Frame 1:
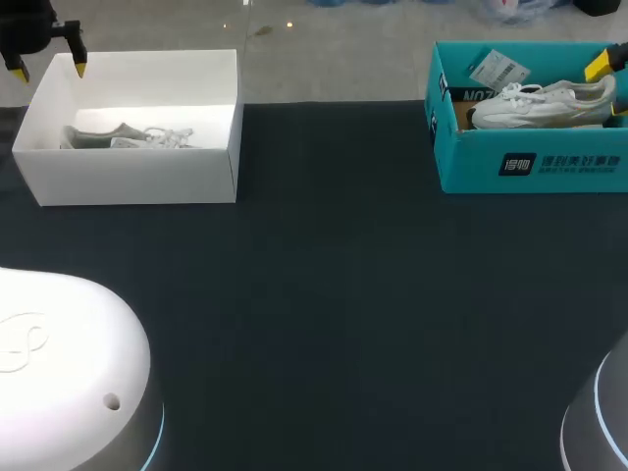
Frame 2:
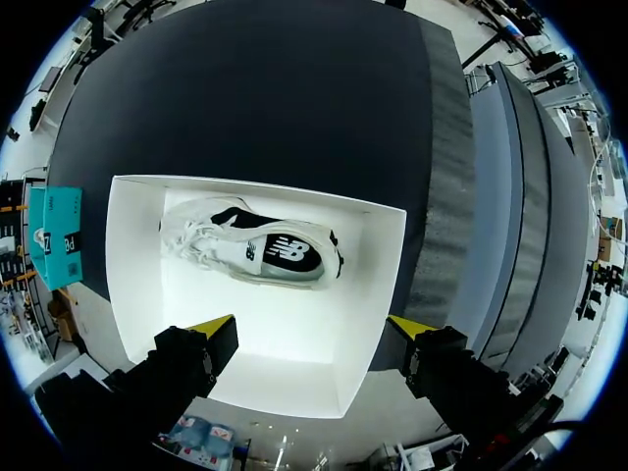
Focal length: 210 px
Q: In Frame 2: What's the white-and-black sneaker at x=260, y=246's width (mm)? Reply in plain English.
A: Around 87 millimeters, I'd say.
